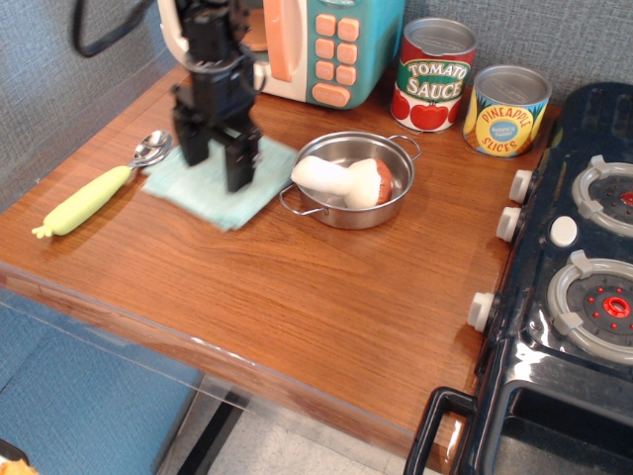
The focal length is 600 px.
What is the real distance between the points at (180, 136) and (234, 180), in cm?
6.7
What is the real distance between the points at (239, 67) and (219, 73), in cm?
2.2
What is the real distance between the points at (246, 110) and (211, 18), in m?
0.083
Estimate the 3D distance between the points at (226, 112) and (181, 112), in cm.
5.0
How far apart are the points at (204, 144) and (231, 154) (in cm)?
7.2
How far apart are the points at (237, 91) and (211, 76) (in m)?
0.033
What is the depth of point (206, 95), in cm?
47.4
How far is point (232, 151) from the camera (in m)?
0.481
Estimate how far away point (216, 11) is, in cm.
44.4
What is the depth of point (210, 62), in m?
0.455
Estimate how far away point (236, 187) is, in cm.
50.8
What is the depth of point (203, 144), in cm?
54.4
